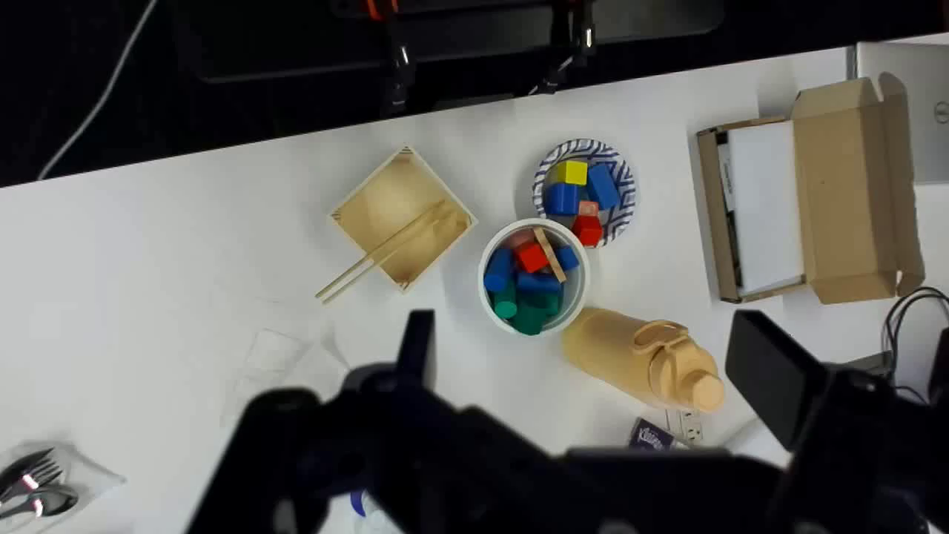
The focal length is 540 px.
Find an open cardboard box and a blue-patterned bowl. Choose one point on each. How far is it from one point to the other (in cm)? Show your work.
Open cardboard box: at (764, 208), depth ≈ 79.9 cm
Blue-patterned bowl: at (623, 185), depth ≈ 76.3 cm
Gap across the image ≈ 21.7 cm
Depth gap = 79.9 − 76.3 = 3.6 cm
Straight-line distance = √(gap across the image² + depth gap²) = √(21.7² + 3.6²) = 22.0 cm
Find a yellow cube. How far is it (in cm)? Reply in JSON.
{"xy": [572, 172], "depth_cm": 73.4}
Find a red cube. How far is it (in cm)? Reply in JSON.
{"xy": [532, 257], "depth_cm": 68.8}
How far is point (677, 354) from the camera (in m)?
0.564
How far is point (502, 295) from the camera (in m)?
0.683
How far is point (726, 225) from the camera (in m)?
0.797
